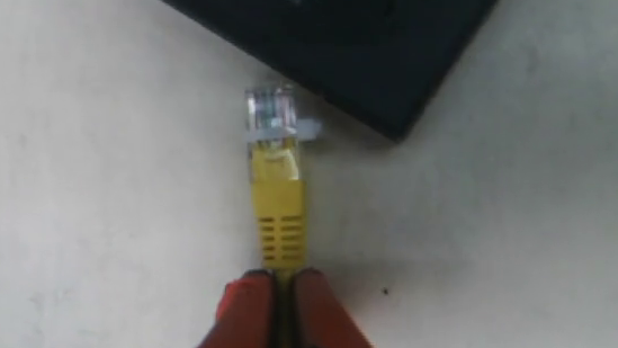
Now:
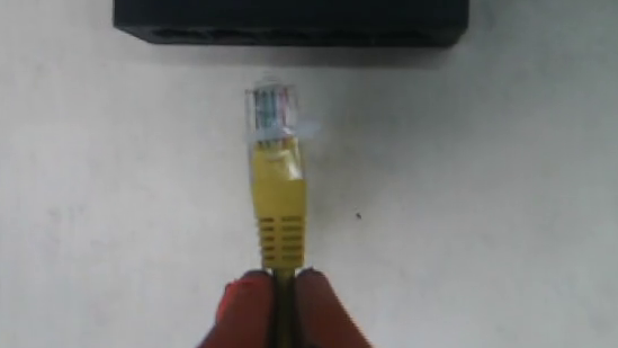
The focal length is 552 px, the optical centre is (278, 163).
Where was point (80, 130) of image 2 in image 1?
[68, 205]
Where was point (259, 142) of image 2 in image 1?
moved
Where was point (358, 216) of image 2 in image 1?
[385, 293]
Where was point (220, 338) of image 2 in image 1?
on the gripper
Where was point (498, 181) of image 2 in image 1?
[554, 248]
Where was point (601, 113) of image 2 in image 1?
out of view
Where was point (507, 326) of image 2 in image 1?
out of view
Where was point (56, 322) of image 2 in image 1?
out of view
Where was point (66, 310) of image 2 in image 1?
out of view
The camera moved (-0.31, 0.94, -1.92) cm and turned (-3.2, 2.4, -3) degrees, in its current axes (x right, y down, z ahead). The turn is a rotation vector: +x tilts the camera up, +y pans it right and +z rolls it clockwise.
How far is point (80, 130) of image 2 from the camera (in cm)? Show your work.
Same point in image 1: (68, 205)
Lens distortion: small
Corrected for the turn = (68, 205) rotated by (3.2, -2.4, 3) degrees = (40, 163)
Parallax in x = 40 − 80 = -40 px
Pixels from centre = 40 − 278 = -238 px
Depth = (focal length × move right − pixels from centre × move ahead) / parallax = (552 × (-0.31) − (-238) × (-1.92)) / (-40) = (-171.12 − 456.96) / (-40) = -628.08 / (-40) = 15.7 cm
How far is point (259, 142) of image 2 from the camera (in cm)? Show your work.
Same point in image 1: it moved, so can't triangulate
Depth by eye ≈ 11.2 cm
